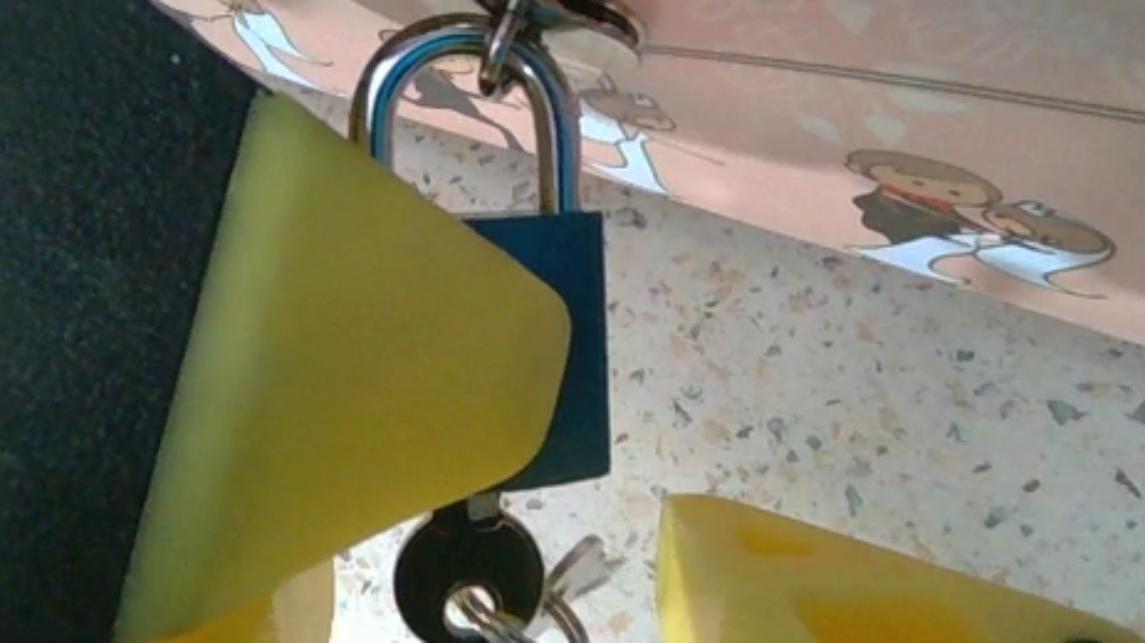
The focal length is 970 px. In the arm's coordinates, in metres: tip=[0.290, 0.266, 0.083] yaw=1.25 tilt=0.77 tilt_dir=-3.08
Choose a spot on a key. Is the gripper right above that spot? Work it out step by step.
Key: at (471, 574)
Spot straight below the gripper: (492, 542)
Error right in the picture ~ 0.000 m
Error up in the picture ~ -0.002 m
Picture right, in the arm's axes = (cos(yaw), sin(yaw)) = (cos(1.25), sin(1.25)) = (0.315, 0.949)
Picture up, in the arm's axes = (-sin(yaw), cos(yaw)) = (-0.949, 0.315)
Move = error right * picture right + error up * picture up = 0.000 * (0.315, 0.949) + (-0.002) * (-0.949, 0.315) = (0.002, -0.001) m
Goal = tip + move = (0.290, 0.266) + (0.002, -0.001) = (0.292, 0.265) m
Distance to move = sqrt(0.002**2 + (-0.001)**2) = 0.002 m
Lined up (within 0.02 m)? 0.002 < 0.02, so yes
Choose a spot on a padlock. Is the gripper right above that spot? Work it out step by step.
Padlock: at (587, 352)
Spot straight below the gripper: (492, 542)
Error right in the picture ~ 0.011 m
Error up in the picture ~ 0.016 m
Picture right, in the arm's axes = (cos(yaw), sin(yaw)) = (cos(1.25), sin(1.25)) = (0.315, 0.949)
Picture up, in the arm's axes = (-sin(yaw), cos(yaw)) = (-0.949, 0.315)
Move = error right * picture right + error up * picture up = 0.011 * (0.315, 0.949) + 0.016 * (-0.949, 0.315) = (-0.012, 0.015) m
Goal = tip + move = (0.290, 0.266) + (-0.012, 0.015) = (0.278, 0.281) m
Distance to move = sqrt((-0.012)**2 + 0.015**2) = 0.019 m
Lined up (within 0.02 m)? 0.019 < 0.02, so yes
